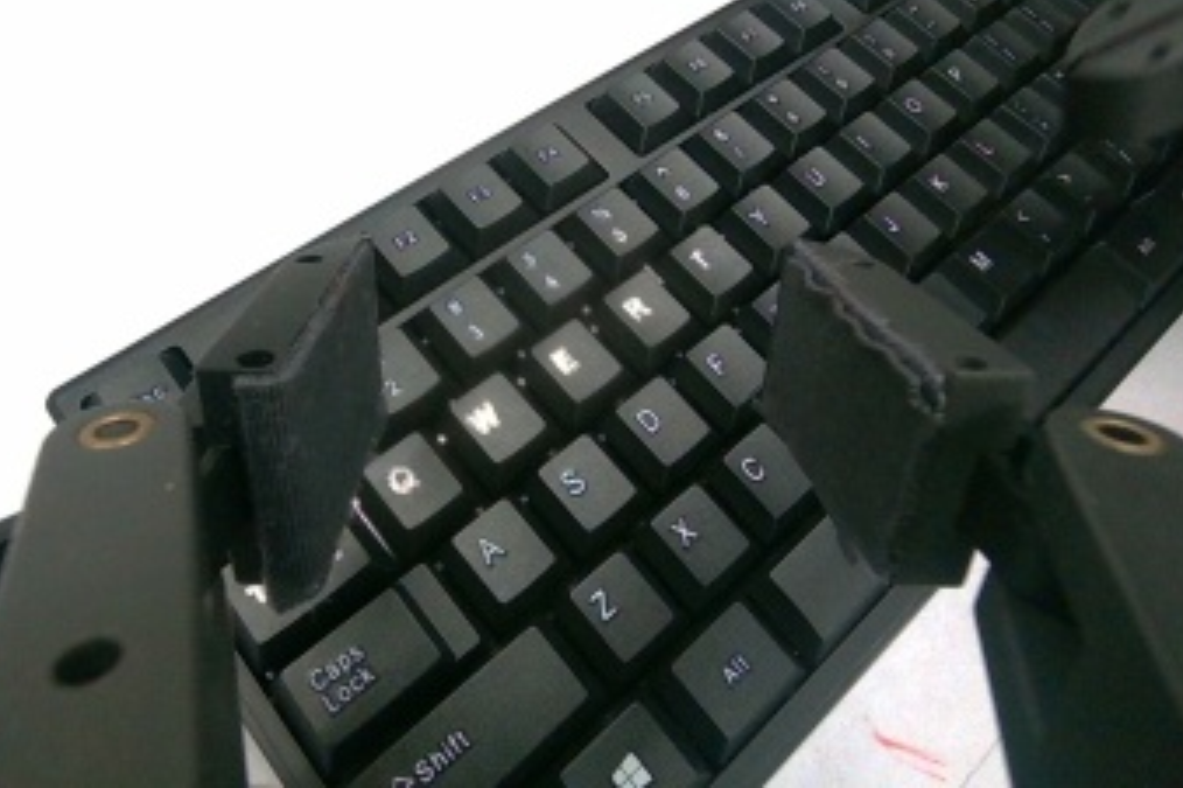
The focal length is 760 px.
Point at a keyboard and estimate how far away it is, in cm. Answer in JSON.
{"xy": [600, 618], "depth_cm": 12.4}
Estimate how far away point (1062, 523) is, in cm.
6.3
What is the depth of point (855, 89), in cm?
18.3
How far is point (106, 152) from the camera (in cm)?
18.1
